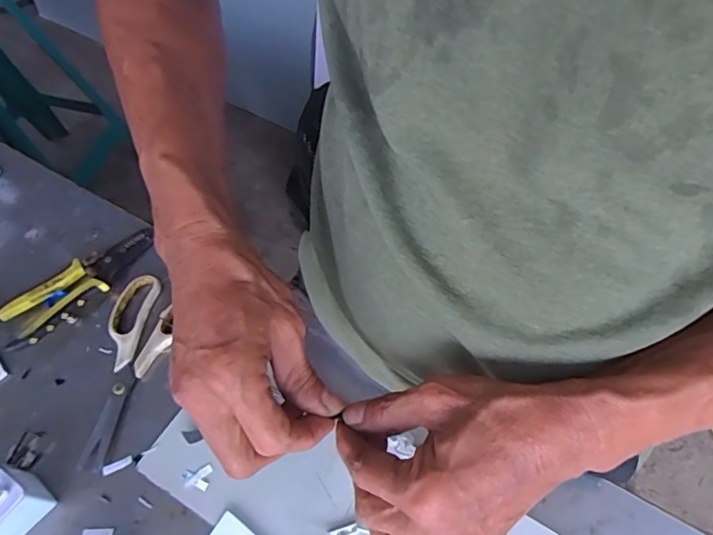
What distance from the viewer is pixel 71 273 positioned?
57.1 cm

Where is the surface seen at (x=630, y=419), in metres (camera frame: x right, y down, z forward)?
(0.134, 0.074, 0.233)

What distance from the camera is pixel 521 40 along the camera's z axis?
7.53 inches

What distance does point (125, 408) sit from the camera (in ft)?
1.624

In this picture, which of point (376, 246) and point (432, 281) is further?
point (376, 246)

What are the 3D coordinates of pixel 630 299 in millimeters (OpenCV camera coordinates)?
(139, 17, 245)

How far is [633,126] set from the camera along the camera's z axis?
0.601 feet

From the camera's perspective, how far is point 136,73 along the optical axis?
33.1cm

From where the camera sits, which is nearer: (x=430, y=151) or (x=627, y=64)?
(x=627, y=64)

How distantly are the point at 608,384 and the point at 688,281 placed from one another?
2.59 inches

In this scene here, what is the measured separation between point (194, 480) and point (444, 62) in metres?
0.397

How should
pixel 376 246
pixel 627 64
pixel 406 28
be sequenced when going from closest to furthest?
pixel 627 64 → pixel 406 28 → pixel 376 246

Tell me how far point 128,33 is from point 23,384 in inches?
14.36

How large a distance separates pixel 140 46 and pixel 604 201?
0.288m

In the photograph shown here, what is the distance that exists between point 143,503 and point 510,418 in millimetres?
356

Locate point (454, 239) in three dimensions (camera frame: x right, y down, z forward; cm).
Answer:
(5.1, -1.4, 25.6)

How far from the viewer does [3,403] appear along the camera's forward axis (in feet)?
1.691

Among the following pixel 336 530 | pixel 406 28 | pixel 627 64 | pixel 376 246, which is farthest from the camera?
pixel 336 530

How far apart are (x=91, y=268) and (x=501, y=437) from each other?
0.492 m

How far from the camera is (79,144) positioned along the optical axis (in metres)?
1.888

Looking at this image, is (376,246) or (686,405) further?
(376,246)

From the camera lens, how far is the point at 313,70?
45.39 inches

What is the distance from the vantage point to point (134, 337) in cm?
52.3
